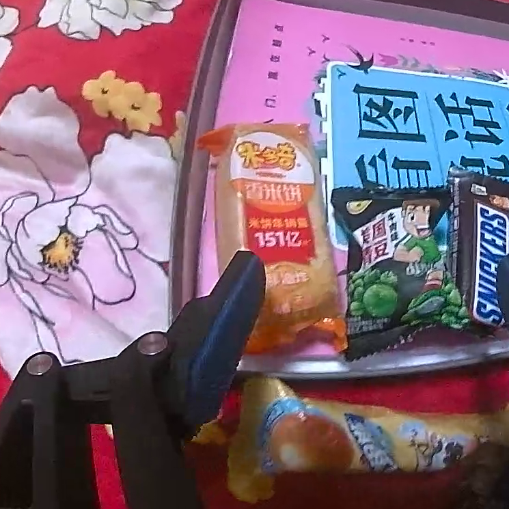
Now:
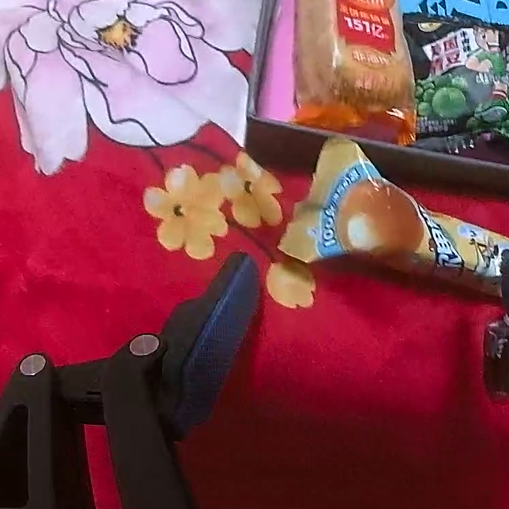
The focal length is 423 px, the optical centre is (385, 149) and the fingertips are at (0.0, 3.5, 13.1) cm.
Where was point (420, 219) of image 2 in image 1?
[350, 440]
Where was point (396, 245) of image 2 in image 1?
[328, 467]
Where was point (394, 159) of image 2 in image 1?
[323, 378]
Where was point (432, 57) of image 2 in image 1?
[363, 245]
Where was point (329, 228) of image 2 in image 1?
[266, 453]
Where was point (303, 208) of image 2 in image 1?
[238, 438]
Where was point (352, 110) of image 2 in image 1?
[276, 331]
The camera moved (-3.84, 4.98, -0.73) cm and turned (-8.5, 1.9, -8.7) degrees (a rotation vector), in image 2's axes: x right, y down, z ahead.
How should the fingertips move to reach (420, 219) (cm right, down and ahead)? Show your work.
In image 1: (350, 440)
Lens distortion: too large to triangulate
Depth ≈ 12.9 cm
Right of the camera = (x - centre x) * depth / focal length = (420 - 385) * 12.9 / 423 = 1.1 cm
Down from the camera = (y - centre y) * depth / focal length = (219 - 149) * 12.9 / 423 = 2.1 cm
From the fingertips = (right, down, depth) - fingertips = (1.1, 2.1, 12.9) - (0.0, 3.5, 13.1) = (1.1, -1.4, -0.2) cm
Would the fingertips close on that exact spot? maybe
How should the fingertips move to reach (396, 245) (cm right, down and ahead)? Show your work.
In image 1: (328, 467)
Lens distortion: too large to triangulate
Depth ≈ 12.4 cm
Right of the camera = (x - centre x) * depth / focal length = (396 - 385) * 12.4 / 423 = 0.3 cm
Down from the camera = (y - centre y) * depth / focal length = (245 - 149) * 12.4 / 423 = 2.8 cm
From the fingertips = (right, down, depth) - fingertips = (0.3, 2.8, 12.4) - (0.0, 3.5, 13.1) = (0.3, -0.7, -0.7) cm
Would the fingertips close on that exact spot? yes
